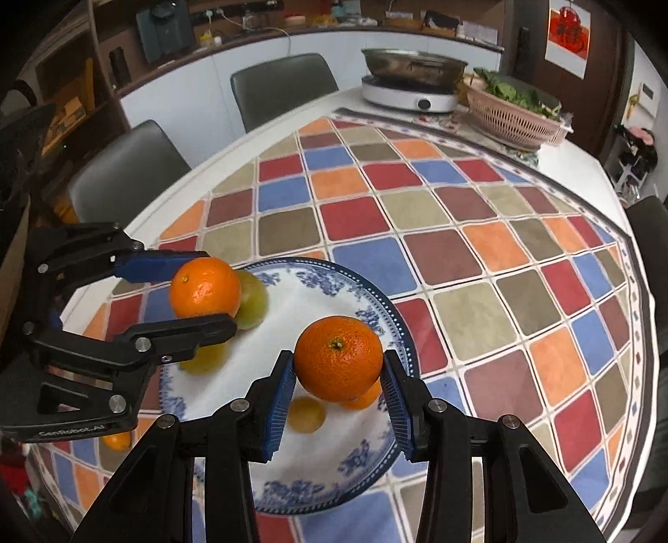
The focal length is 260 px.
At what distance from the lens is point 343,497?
0.129 meters

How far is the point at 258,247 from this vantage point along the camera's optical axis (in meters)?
0.271

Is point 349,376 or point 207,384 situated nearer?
point 349,376

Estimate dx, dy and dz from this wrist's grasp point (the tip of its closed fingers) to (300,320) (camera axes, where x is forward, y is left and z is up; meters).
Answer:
(0.086, 0.033, 0.008)

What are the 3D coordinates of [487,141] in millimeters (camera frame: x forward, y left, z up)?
(406, -311, 305)

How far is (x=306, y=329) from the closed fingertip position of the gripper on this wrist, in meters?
0.025

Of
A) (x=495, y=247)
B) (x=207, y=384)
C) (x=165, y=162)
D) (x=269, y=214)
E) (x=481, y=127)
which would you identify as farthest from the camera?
(x=165, y=162)

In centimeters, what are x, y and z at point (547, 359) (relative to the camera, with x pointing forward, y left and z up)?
(17.7, -19.9, -6.8)

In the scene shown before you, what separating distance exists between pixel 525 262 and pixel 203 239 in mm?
386

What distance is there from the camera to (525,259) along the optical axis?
0.786 feet

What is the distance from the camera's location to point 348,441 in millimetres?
158

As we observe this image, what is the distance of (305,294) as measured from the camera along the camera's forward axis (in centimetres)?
22.6

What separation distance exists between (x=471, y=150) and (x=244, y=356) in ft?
1.570

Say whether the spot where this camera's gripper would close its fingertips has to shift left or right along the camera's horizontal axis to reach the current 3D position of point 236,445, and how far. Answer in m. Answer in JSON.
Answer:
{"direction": "left", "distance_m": 0.030}

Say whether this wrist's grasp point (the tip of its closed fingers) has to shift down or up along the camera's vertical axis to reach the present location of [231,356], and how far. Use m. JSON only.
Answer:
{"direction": "down", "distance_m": 0.023}

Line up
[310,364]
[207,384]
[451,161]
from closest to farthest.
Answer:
1. [310,364]
2. [207,384]
3. [451,161]

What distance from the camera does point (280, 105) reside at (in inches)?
24.44

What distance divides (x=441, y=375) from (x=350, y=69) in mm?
1741

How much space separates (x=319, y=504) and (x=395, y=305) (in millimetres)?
173

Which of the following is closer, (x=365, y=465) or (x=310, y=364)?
(x=310, y=364)

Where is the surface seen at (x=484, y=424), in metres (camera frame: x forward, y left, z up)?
(0.069, -0.051, -0.047)

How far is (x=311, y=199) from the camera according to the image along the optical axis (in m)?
0.310

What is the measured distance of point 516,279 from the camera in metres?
0.226

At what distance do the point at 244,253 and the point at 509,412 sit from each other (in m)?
0.303

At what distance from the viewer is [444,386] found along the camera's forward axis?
0.180 metres

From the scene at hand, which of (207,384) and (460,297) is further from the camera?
(460,297)

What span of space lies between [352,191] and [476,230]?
0.530ft
